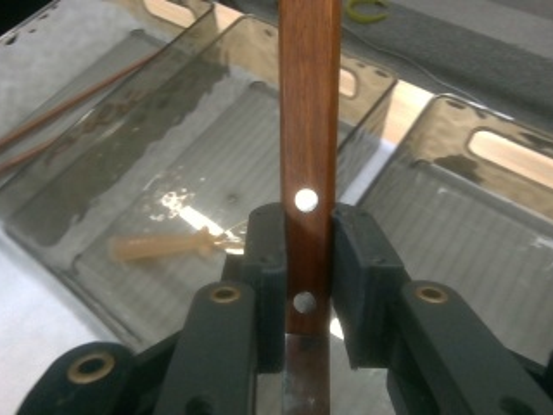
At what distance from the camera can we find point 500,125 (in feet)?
0.871

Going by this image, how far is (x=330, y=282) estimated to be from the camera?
0.091m

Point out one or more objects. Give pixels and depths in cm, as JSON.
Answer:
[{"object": "small wooden spoon", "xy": [170, 248], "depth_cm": 30.4}, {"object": "wooden-handled knife", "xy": [306, 104], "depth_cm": 8.1}]

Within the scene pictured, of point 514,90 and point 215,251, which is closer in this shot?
point 215,251

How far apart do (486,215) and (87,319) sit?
0.328m

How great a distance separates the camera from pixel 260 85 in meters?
0.394

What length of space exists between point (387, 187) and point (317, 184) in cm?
23.2

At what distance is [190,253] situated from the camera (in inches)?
12.09

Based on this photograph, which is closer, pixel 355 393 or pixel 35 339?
pixel 355 393

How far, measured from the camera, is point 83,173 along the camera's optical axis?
279 mm

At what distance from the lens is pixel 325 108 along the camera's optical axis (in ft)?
0.265

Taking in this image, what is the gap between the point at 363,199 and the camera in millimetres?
237

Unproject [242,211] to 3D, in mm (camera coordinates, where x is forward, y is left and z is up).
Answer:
(322, 29, -4)

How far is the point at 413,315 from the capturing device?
0.205ft

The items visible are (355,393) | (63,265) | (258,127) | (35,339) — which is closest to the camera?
(355,393)

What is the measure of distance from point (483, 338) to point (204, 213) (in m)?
0.284

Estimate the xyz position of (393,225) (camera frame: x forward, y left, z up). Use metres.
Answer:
(0.307, -0.095, -0.015)

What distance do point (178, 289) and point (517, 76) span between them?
142.9 centimetres
